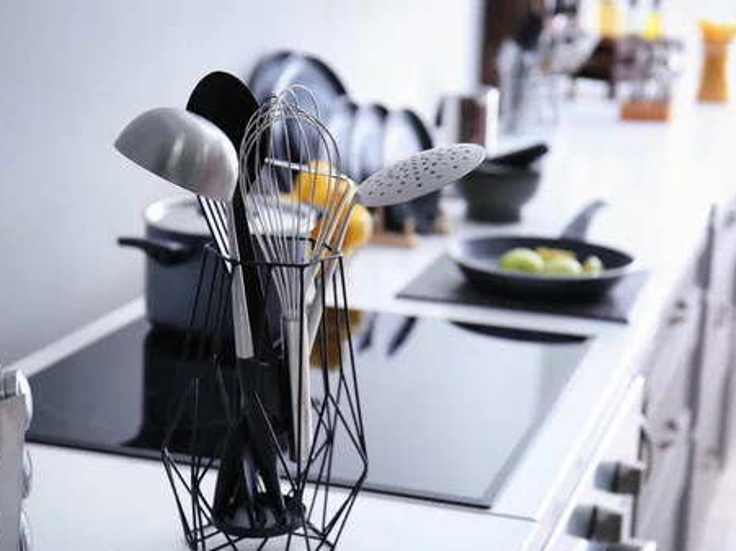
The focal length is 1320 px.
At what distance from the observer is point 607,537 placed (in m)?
1.30

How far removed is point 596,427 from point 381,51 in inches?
50.6

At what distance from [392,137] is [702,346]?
656 mm

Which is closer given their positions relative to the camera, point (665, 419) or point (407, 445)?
point (407, 445)

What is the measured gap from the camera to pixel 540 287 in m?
1.63

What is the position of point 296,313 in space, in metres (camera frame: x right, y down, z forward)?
(-0.05, 0.03, 0.91)

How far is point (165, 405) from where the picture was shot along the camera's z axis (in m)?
1.27

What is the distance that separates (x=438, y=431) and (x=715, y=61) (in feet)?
7.13

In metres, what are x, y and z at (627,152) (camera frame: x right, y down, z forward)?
(0.53, -0.25, 2.68)

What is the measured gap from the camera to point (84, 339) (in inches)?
56.8

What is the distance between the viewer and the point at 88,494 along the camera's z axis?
3.48 feet

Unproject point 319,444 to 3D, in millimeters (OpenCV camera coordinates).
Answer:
(-43, 149, 1168)

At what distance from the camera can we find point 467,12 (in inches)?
118

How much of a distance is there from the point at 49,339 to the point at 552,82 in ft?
5.64

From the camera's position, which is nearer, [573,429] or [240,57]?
[573,429]

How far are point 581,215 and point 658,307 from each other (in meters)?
0.33

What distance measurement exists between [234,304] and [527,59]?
2.10 m

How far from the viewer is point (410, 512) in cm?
104

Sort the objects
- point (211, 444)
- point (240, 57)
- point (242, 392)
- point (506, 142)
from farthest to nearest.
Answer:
point (506, 142) → point (240, 57) → point (211, 444) → point (242, 392)

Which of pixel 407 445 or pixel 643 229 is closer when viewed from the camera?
pixel 407 445

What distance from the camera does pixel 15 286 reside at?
1.40 metres

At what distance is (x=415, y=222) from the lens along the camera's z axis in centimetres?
199

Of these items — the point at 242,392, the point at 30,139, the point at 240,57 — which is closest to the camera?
the point at 242,392
